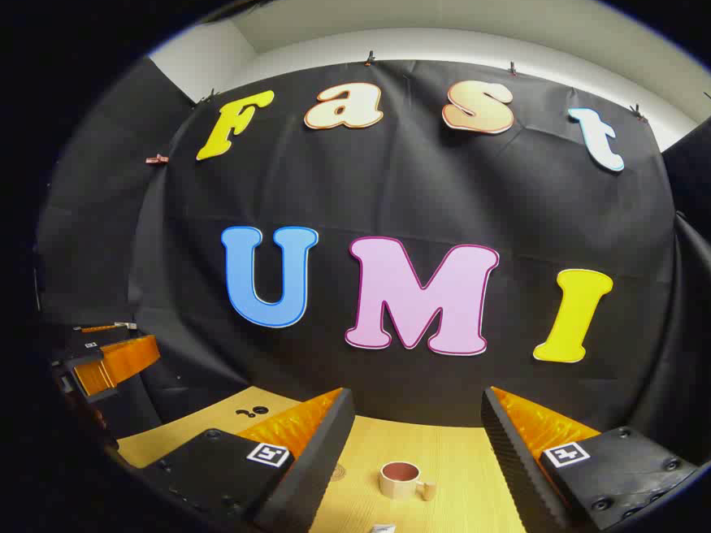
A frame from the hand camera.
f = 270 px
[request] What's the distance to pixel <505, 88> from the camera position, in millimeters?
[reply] 488 mm
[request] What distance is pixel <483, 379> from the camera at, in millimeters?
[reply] 546 mm
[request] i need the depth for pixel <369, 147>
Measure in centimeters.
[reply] 60.3 cm
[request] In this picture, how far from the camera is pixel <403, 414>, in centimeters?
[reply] 64.0 cm
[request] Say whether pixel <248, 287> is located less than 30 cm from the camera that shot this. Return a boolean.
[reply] False
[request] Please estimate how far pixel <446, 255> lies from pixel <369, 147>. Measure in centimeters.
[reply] 36.5 cm
